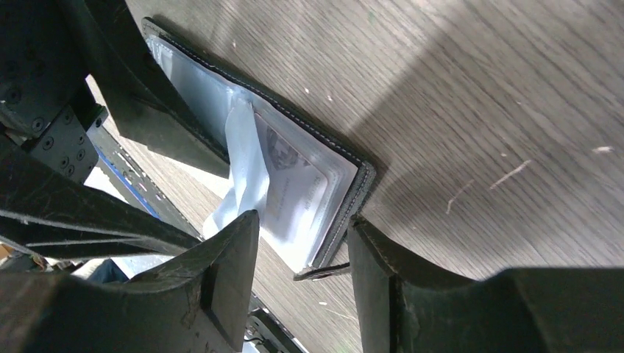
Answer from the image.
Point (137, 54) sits 142 millimeters from the camera.
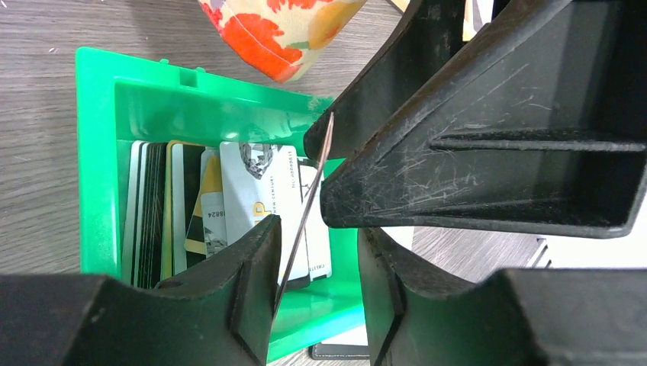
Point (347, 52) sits 317 millimeters from the camera.
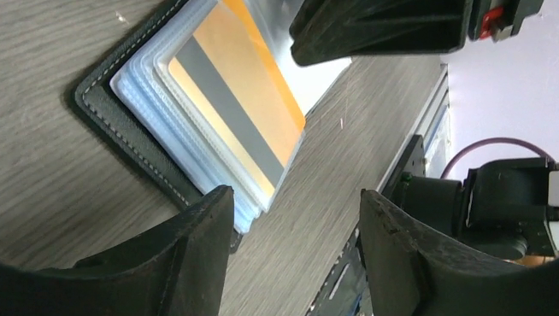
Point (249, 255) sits 203 millimeters from the camera.
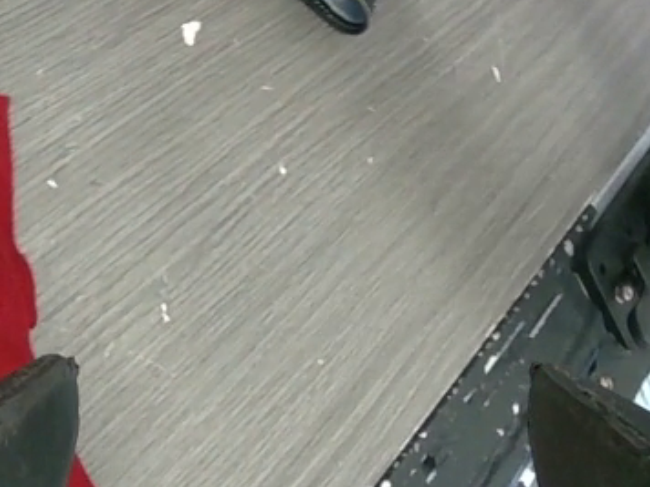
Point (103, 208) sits 264 millimeters from the camera.
